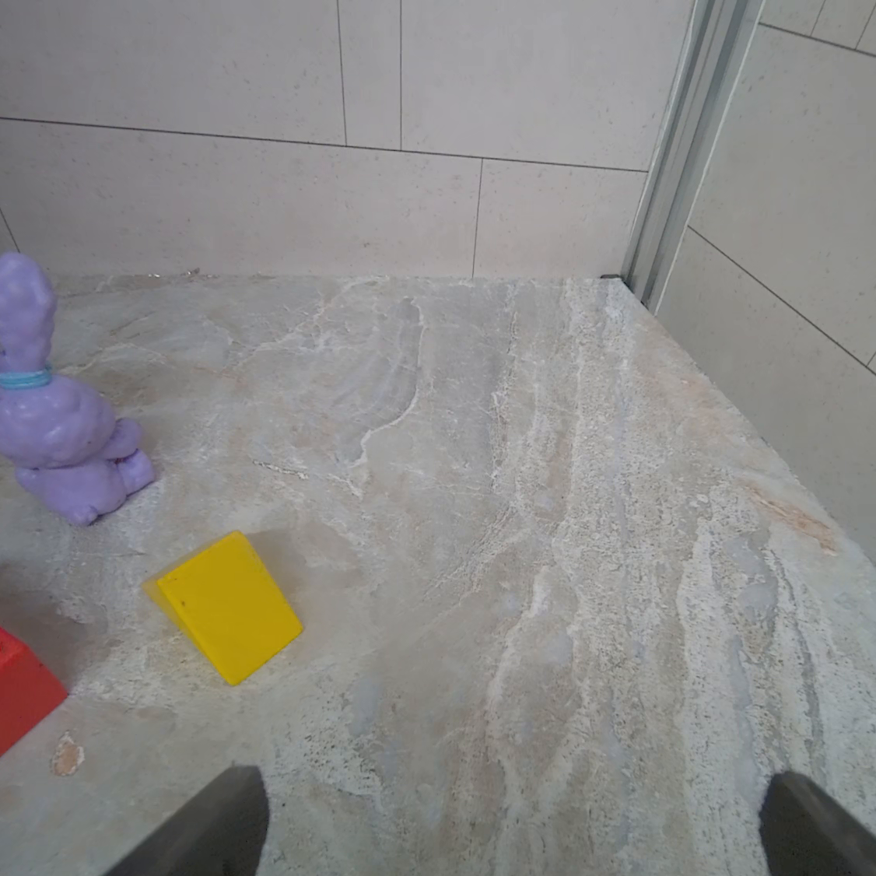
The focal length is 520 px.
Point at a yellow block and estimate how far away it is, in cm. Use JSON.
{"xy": [215, 591], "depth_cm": 17.4}
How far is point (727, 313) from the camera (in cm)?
41.2
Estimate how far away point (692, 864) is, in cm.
16.6
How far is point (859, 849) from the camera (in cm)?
7.5
